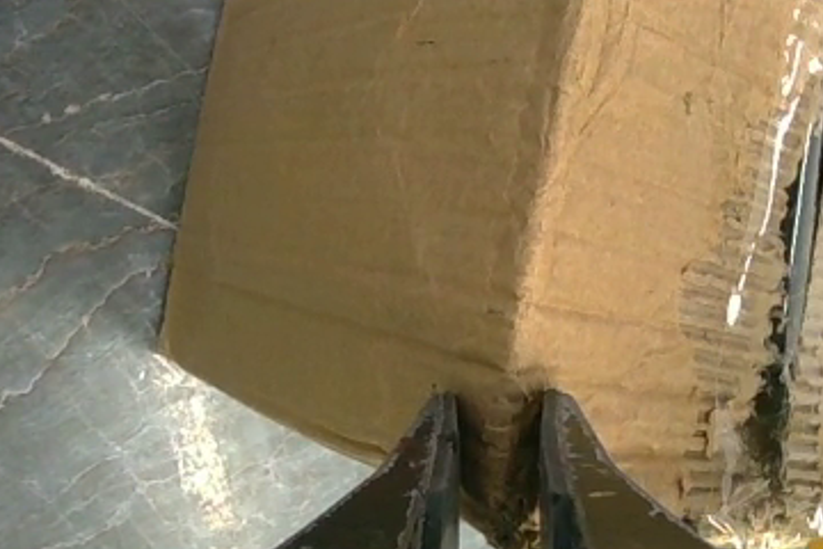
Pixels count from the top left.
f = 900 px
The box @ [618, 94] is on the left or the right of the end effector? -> Right, judging by the image.
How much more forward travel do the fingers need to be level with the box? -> That'd be 3.6 cm.
